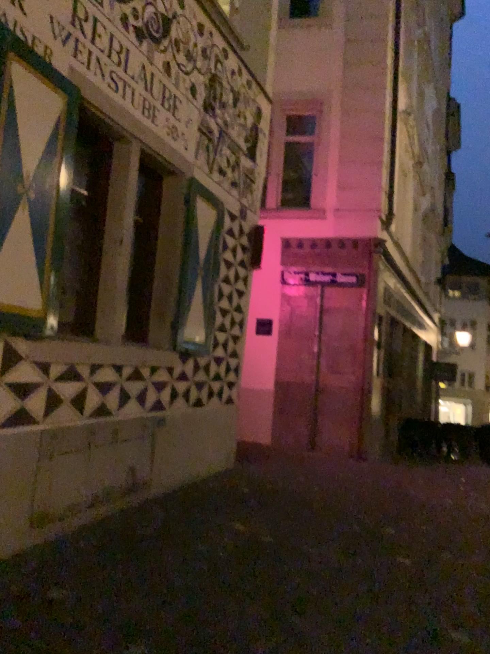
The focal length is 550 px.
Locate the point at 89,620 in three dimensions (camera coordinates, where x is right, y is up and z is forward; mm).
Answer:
(-715, -1389, 2529)

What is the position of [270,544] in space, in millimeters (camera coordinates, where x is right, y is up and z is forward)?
(183, -1550, 3787)

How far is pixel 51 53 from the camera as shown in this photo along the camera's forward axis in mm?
3318

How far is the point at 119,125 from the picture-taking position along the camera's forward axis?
398 centimetres

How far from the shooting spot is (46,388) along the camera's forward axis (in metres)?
3.42

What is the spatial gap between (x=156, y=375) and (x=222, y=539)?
4.96ft

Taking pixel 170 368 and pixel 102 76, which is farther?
pixel 170 368

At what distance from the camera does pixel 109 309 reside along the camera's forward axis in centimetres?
417

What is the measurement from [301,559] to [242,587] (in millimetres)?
650

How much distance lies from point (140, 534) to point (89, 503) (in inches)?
16.9

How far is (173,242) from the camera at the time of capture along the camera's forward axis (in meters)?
4.92

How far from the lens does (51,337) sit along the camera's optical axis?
331 centimetres

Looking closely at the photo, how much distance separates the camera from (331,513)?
4840 millimetres

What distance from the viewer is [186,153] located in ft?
15.9

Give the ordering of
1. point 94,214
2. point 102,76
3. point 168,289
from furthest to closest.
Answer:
1. point 168,289
2. point 94,214
3. point 102,76

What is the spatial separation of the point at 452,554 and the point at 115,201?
3574 millimetres

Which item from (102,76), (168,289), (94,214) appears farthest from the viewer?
(168,289)

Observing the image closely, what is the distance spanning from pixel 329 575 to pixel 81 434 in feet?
6.14

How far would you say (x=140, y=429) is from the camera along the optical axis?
4.55 meters

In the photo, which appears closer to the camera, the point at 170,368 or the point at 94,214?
the point at 94,214

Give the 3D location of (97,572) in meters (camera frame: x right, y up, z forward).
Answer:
(-0.83, -1.42, 3.09)

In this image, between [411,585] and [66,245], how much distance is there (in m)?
2.96
